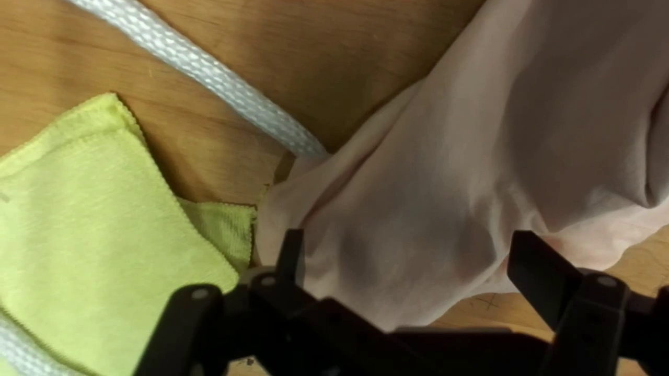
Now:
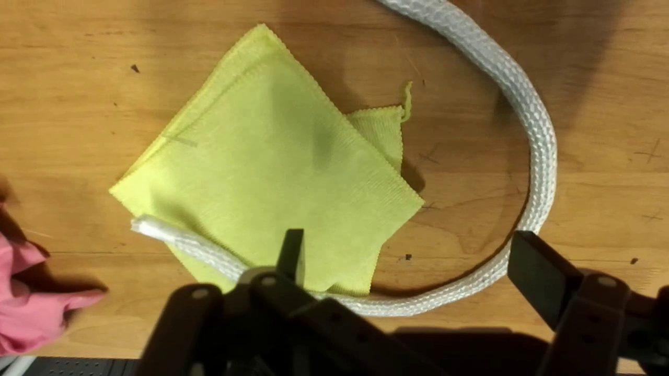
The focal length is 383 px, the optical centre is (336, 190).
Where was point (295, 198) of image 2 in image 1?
[112, 284]
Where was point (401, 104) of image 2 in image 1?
[255, 206]
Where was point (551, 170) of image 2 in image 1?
hidden
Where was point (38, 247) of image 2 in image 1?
out of view
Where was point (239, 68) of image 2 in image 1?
[76, 131]
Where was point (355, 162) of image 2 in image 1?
[188, 258]
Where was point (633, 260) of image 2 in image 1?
out of view
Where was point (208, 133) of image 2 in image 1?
[24, 191]
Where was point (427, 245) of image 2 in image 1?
hidden
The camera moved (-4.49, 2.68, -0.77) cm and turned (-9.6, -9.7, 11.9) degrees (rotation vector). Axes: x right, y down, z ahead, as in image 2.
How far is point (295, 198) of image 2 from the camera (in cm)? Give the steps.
Match in image 1: (112, 284)
Lens distortion: small
Corrected for the turn = (112, 284) rotated by (9.6, 9.7, -11.9) degrees = (212, 247)
Parallax in x = 212 - 295 = -83 px
Pixels from centre = 212 - 336 = -124 px
Depth = (focal length * move right - pixels from centre * move ahead) / parallax = (383 * (-4.49) - (-124) * (-0.77)) / (-83) = (-1719.67 - 95.48) / (-83) = -1815.15 / (-83) = 21.9 cm
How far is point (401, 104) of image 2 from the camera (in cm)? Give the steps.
Match in image 1: (255, 206)
Lens distortion: small
Corrected for the turn = (255, 206) rotated by (9.6, 9.7, -11.9) degrees = (319, 152)
Parallax in x = 319 - 401 = -82 px
Pixels from centre = 319 - 336 = -17 px
Depth = (focal length * move right - pixels from centre * move ahead) / parallax = (383 * (-4.49) - (-17) * (-0.77)) / (-82) = (-1719.67 - 13.09) / (-82) = -1732.76 / (-82) = 21.1 cm
